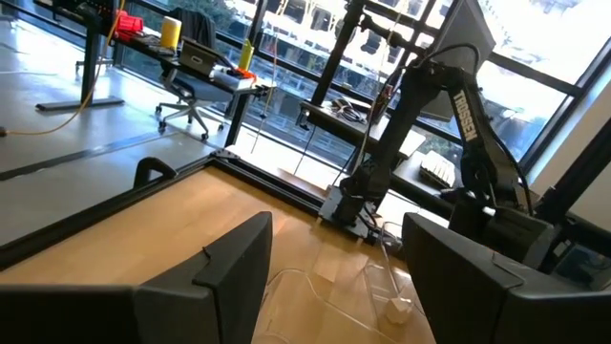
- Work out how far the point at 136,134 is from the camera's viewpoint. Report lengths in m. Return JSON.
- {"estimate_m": 2.741}
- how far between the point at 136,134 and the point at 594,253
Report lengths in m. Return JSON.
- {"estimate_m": 4.388}
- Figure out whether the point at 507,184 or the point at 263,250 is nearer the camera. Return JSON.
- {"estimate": "point at 263,250"}
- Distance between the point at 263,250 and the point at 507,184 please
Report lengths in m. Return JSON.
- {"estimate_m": 0.496}
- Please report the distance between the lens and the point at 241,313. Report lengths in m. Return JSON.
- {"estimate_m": 0.076}
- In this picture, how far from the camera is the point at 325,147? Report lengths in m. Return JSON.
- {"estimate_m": 3.505}
